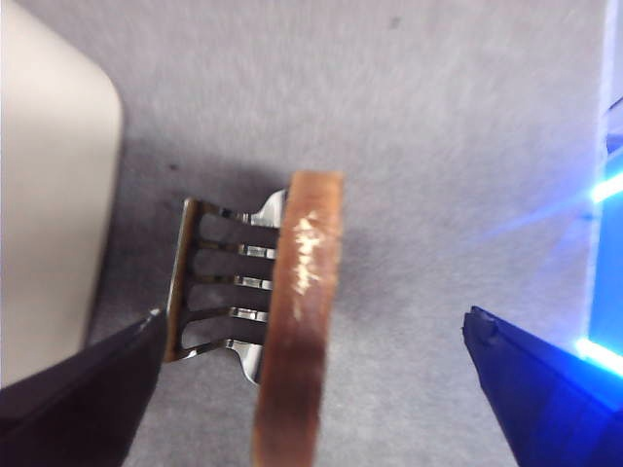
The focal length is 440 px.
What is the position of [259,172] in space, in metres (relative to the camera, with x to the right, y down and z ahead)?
(-0.037, -0.039, 0.277)

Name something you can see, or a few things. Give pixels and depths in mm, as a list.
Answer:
- toaster [49,195]: 212 mm
- rack [209,282]: 276 mm

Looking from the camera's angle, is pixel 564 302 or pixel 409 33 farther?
pixel 409 33

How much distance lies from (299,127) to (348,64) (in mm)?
50

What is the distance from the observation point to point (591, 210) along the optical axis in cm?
25.4

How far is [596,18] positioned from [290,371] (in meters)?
0.278

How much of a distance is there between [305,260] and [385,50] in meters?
0.198

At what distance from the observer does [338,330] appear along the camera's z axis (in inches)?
10.39

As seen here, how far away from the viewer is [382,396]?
0.258 metres

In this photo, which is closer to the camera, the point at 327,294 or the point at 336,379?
the point at 327,294

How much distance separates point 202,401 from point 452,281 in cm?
16.6

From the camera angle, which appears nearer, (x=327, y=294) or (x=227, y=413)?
(x=327, y=294)

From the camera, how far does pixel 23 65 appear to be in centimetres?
18.8

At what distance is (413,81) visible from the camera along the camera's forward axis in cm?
27.0

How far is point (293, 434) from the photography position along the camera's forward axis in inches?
4.45

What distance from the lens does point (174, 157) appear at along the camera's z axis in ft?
0.932

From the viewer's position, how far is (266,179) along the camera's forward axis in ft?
0.907

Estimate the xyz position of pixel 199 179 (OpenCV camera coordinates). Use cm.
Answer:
(-7.6, -3.5, 28.1)
